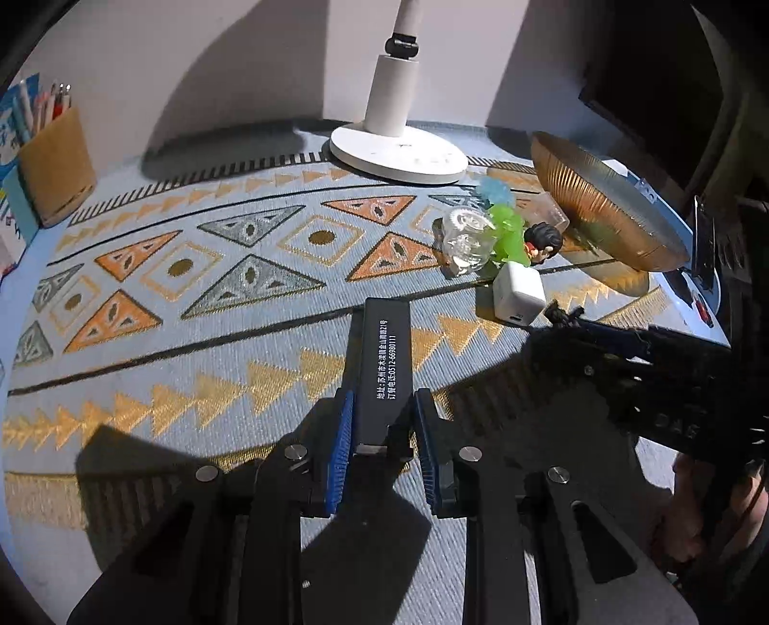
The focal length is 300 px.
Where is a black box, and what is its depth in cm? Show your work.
Location: (385, 382)
Edges: (359, 376), (412, 379)
Size in pixels = sqrt((412 - 359)**2 + (379 - 376)**2) = 53 px
Physical size ~ 2.3 cm
Distance from the camera = focal length * physical size / size in pixels = 300 * 2.3 / 53 = 13.0 cm
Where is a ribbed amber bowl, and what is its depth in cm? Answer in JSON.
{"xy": [601, 205], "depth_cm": 20.2}
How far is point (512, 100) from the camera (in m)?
0.360
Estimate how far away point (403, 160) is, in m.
0.257
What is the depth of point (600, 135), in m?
0.454
